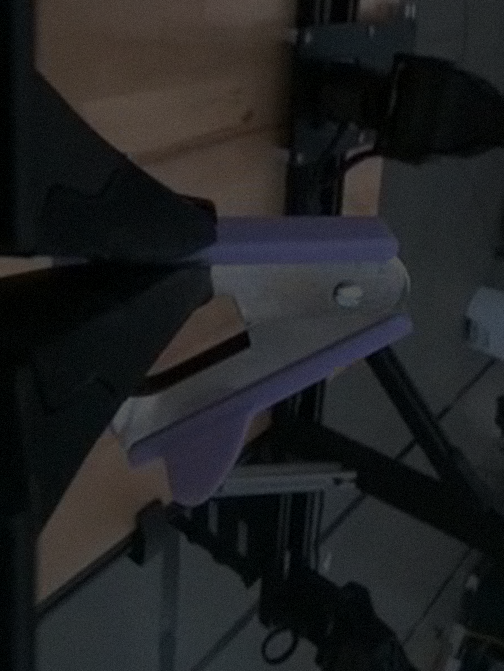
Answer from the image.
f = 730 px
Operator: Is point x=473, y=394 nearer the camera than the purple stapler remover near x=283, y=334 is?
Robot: No.
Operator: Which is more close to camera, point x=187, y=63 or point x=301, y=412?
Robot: point x=187, y=63
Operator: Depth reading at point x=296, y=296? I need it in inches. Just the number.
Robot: 4.9
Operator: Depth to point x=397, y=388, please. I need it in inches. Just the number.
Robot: 26.7
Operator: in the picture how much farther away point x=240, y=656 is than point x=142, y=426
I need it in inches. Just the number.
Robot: 114.2
